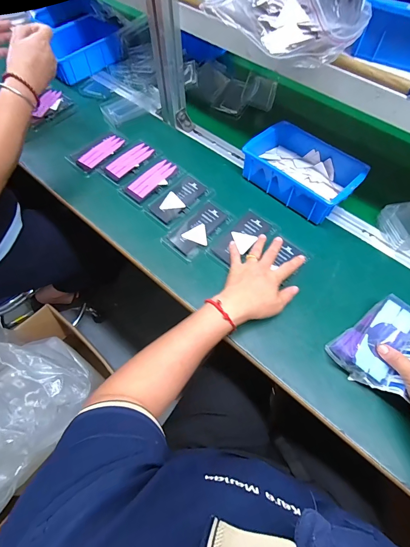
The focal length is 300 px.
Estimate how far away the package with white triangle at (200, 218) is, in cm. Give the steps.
Endpoints: (176, 249), (222, 211)
True size ~ 10.9 cm
Size in pixels = sqrt((222 - 176)**2 + (249 - 211)**2) = 60 px
Depth = focal length * true size / size in pixels = 300 * 10.9 / 60 = 54.5 cm
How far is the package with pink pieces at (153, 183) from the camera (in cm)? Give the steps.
Endpoints: (130, 197), (175, 164)
True size ~ 11.0 cm
Size in pixels = sqrt((175 - 130)**2 + (197 - 164)**2) = 56 px
Depth = focal length * true size / size in pixels = 300 * 11.0 / 56 = 58.9 cm
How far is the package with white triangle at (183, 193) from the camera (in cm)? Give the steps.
Endpoints: (156, 218), (200, 182)
True size ~ 10.7 cm
Size in pixels = sqrt((200 - 156)**2 + (218 - 182)**2) = 57 px
Depth = focal length * true size / size in pixels = 300 * 10.7 / 57 = 56.3 cm
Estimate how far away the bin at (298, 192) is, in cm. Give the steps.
Endpoints: (254, 137), (346, 198)
True size ~ 21.3 cm
Size in pixels = sqrt((346 - 254)**2 + (198 - 137)**2) = 110 px
Depth = focal length * true size / size in pixels = 300 * 21.3 / 110 = 58.1 cm
